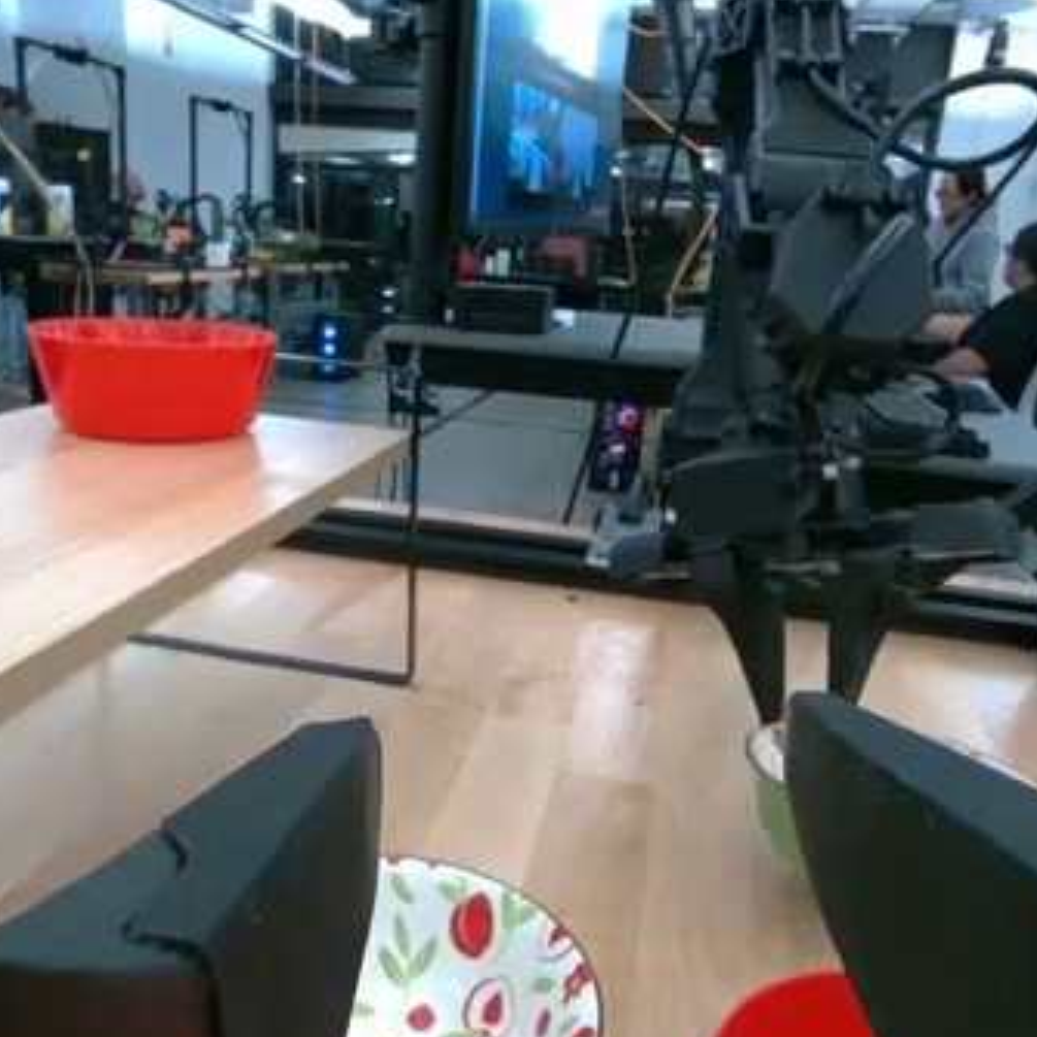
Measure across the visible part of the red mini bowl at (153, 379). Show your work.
True size ≈ 10.0 cm
Opposite edges: (44, 380), (267, 380)
Apparent size = 267 − 44 = 223 px
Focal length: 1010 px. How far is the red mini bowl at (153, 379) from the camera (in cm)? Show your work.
Depth = focal length × true size / apparent size = 1010 × 10.0 / 223 = 45.3 cm
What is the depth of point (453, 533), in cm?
82.4
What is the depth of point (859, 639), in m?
0.448
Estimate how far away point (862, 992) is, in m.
0.090
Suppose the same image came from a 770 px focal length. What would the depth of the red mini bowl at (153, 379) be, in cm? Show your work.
Depth = focal length × true size / apparent size = 770 × 10.0 / 223 = 34.5 cm
